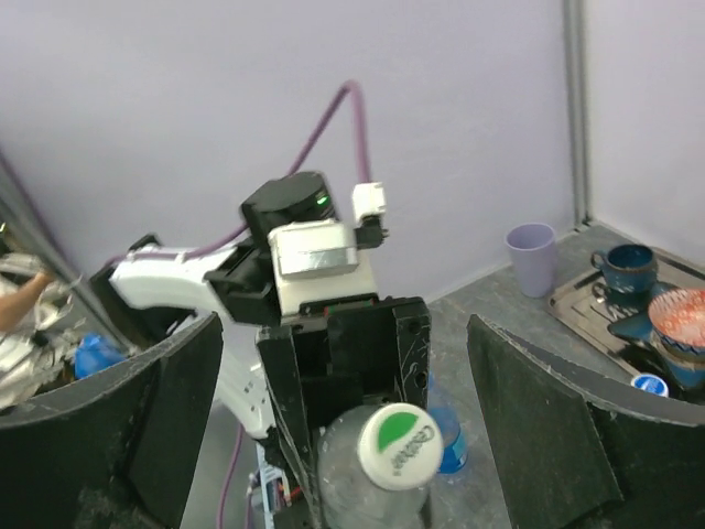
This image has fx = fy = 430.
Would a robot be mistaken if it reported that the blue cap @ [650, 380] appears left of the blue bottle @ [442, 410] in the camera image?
yes
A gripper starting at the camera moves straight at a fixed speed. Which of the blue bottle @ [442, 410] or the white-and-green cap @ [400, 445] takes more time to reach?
the blue bottle
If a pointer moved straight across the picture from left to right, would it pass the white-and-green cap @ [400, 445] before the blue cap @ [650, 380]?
yes
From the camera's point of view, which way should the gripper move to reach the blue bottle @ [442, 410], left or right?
right
